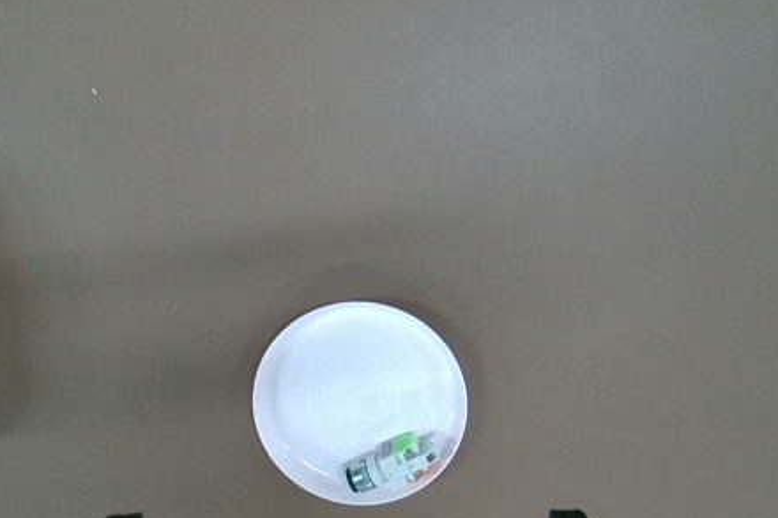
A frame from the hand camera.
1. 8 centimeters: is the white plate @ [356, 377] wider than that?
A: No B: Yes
B: Yes
